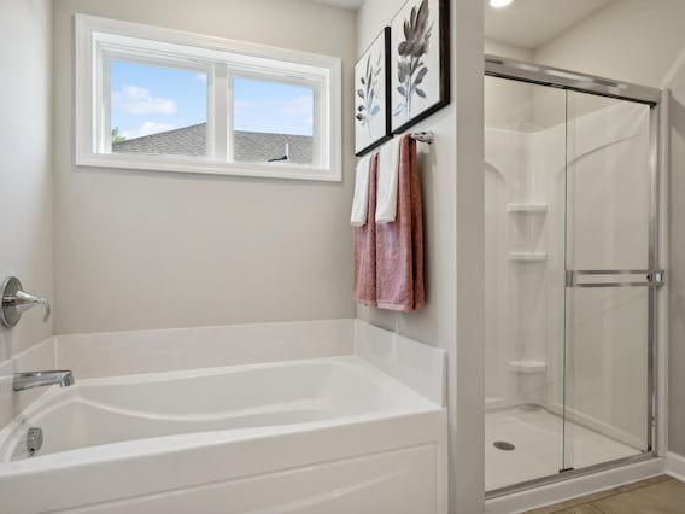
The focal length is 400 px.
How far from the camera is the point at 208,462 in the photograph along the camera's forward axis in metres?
1.26

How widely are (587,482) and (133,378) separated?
88.5 inches

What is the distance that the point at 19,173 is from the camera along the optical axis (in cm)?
157

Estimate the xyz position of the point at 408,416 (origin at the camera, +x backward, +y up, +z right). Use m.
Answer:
(-1.50, -0.60, 0.24)

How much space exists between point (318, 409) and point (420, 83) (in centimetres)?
169

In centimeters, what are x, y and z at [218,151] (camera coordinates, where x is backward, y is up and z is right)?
(-229, 60, -71)

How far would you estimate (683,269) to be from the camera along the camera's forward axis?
2056 mm

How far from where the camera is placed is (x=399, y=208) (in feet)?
5.64

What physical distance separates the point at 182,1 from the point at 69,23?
21.9 inches

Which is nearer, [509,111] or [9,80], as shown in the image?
[9,80]

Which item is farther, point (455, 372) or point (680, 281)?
point (680, 281)

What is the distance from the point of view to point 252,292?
2.26m

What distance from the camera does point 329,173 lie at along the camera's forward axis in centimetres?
239

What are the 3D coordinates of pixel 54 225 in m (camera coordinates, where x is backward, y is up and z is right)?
(-1.93, 0.15, -1.39)

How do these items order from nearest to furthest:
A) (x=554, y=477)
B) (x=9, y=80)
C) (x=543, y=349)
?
1. (x=9, y=80)
2. (x=554, y=477)
3. (x=543, y=349)

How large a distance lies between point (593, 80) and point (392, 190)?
1270 millimetres

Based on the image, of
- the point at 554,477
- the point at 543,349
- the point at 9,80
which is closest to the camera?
the point at 9,80

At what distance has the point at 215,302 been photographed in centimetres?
219

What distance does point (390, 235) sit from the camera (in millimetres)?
1832

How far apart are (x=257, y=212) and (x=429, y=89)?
1130 mm

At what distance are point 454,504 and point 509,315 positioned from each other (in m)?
1.10

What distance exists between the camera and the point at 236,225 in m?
2.23
